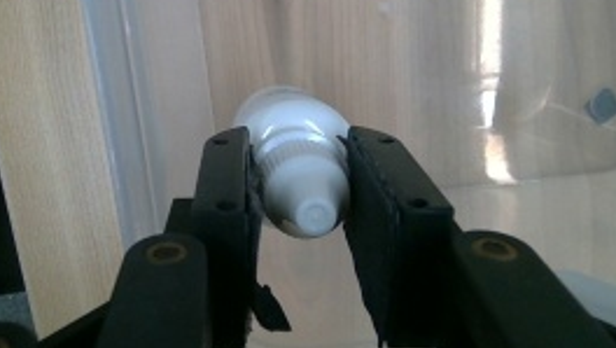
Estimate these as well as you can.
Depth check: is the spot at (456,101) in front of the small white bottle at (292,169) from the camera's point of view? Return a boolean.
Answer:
false
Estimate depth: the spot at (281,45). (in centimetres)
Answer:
18.5
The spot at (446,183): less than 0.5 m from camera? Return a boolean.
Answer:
true
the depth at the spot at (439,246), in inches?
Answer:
3.1
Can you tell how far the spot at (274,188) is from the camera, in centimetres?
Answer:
9.7
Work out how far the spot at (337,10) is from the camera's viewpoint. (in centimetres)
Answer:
18.3
